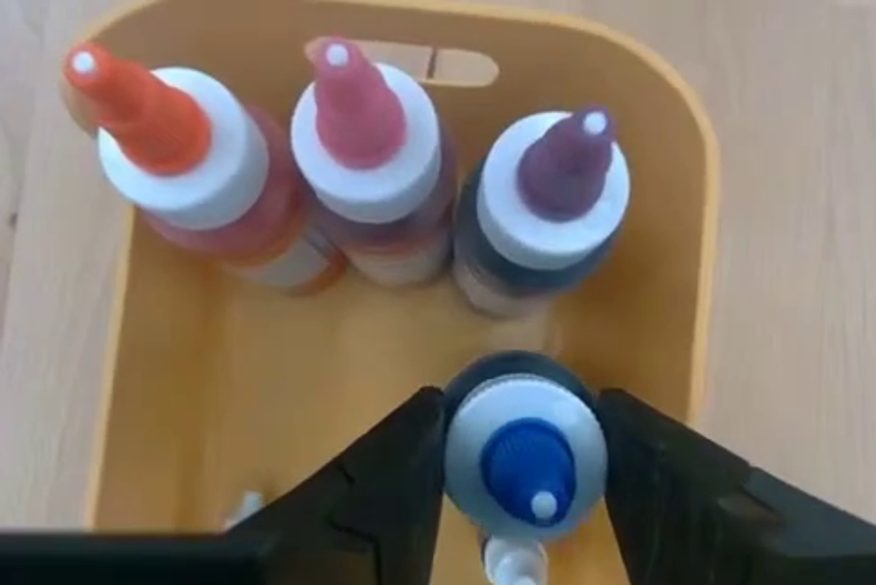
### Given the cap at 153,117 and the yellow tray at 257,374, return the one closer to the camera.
Should be the cap.

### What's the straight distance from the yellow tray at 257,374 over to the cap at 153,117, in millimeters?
118 mm

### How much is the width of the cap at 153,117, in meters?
About 0.012 m across.

